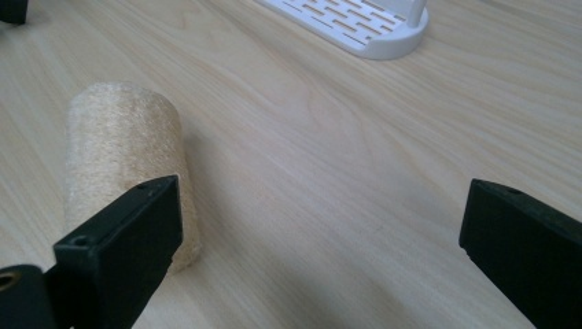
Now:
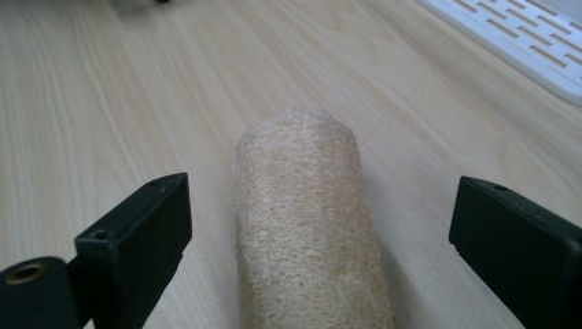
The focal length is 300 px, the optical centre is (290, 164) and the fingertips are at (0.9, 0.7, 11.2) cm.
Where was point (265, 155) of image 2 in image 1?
[77, 118]
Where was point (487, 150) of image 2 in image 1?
[298, 99]
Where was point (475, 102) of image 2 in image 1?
[291, 67]
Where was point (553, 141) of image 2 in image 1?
[346, 85]
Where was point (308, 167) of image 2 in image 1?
[108, 120]
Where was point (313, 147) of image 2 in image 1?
[114, 106]
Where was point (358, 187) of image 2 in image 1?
[172, 137]
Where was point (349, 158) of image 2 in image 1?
[153, 113]
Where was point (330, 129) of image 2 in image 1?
[132, 93]
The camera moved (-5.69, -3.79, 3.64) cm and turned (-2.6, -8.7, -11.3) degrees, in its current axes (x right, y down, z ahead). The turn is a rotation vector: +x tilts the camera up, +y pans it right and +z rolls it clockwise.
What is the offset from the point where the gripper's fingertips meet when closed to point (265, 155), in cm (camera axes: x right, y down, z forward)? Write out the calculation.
In image 1: (77, 118)
Lens distortion: small
Corrected for the turn = (77, 118) rotated by (2.6, 8.7, 11.3) degrees = (150, 75)
Disparity in x = 150 - 265 = -115 px
Pixels from centre = 150 - 290 = -140 px
Depth = (focal length × move right - pixels from centre × move ahead) / disparity = (300 × (-5.69) - (-140) × 3.64) / (-115) = (-1707 - (-509.6)) / (-115) = -1197.4 / (-115) = 10.4 cm
Right of the camera = (x - centre x) × depth / focal length = (265 - 290) × 10.4 / 300 = -0.9 cm
Down from the camera = (y - centre y) × depth / focal length = (155 - 164) × 10.4 / 300 = -0.3 cm
From the fingertips = (right, down, depth) - fingertips = (-0.9, -0.3, 10.4) - (0.9, 0.7, 11.2) = (-1.8, -1.0, -0.8) cm
Between the fingers? maybe
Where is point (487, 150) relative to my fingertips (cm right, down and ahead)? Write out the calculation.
In image 1: (298, 99)
Lens distortion: small
Corrected for the turn = (298, 99) rotated by (2.6, 8.7, 11.3) degrees = (359, 91)
Disparity in x = 359 - 487 = -128 px
Pixels from centre = 359 - 290 = 69 px
Depth = (focal length × move right - pixels from centre × move ahead) / disparity = (300 × (-5.69) - 69 × 3.64) / (-128) = (-1707 - 251.16) / (-128) = -1958.16 / (-128) = 15.3 cm
Right of the camera ≈ 10.2 cm
Down from the camera ≈ -0.7 cm
From the fingertips = (right, down, depth) - fingertips = (10.2, -0.7, 15.3) - (0.9, 0.7, 11.2) = (9.3, -1.4, 4.1) cm
Between the fingers? no
